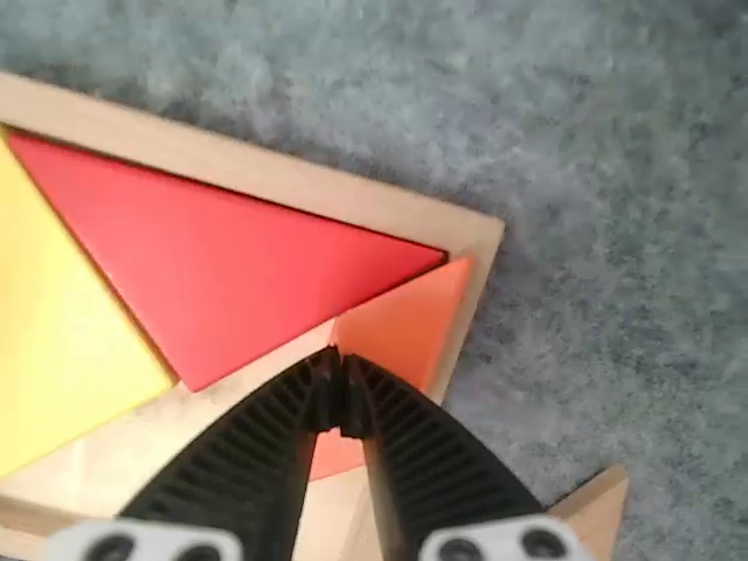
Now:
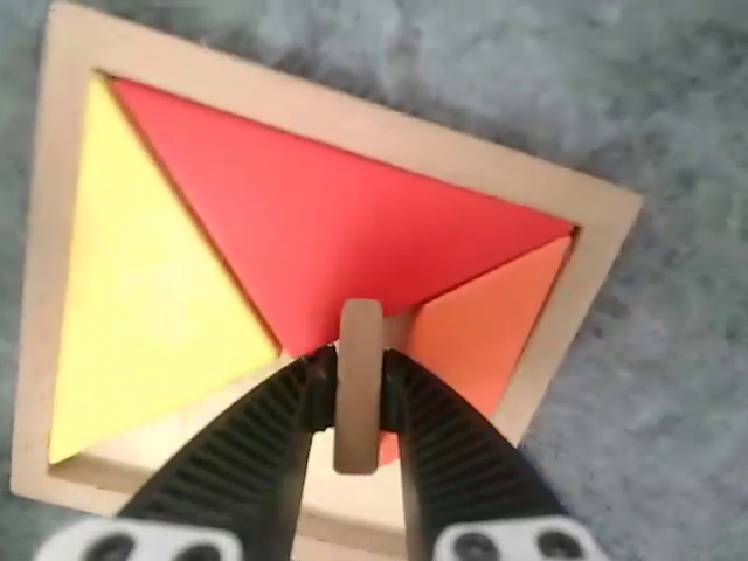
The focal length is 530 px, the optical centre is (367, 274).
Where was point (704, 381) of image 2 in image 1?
[596, 404]
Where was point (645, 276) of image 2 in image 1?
[524, 301]
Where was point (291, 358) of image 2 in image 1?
[187, 386]
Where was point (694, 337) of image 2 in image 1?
[580, 359]
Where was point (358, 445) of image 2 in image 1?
hidden
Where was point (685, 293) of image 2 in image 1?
[564, 317]
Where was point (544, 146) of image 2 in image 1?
[414, 181]
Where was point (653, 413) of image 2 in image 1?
[552, 437]
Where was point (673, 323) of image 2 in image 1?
[557, 346]
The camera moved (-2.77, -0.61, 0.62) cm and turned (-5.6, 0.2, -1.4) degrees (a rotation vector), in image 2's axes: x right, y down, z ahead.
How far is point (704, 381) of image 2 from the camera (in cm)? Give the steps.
Same point in image 1: (596, 404)
Lens distortion: small
Corrected for the turn = (596, 404) rotated by (5.6, -0.2, 1.4) degrees = (587, 355)
Disparity in x = 587 - 704 = -117 px
Pixels from centre = 587 - 367 = 220 px
Depth = (focal length × move right - pixels from centre × move ahead) / disparity = (530 × (-2.77) - 220 × 0.62) / (-117) = (-1468.1 - 136.4) / (-117) = -1604.5 / (-117) = 13.7 cm
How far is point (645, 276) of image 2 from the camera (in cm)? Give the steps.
Same point in image 1: (524, 301)
Lens distortion: small
Corrected for the turn = (524, 301) rotated by (5.6, -0.2, 1.4) degrees = (522, 253)
Disparity in x = 522 - 645 = -123 px
Pixels from centre = 522 - 367 = 155 px
Depth = (focal length × move right - pixels from centre × move ahead) / disparity = (530 × (-2.77) - 155 × 0.62) / (-123) = (-1468.1 - 96.1) / (-123) = -1564.2 / (-123) = 12.7 cm
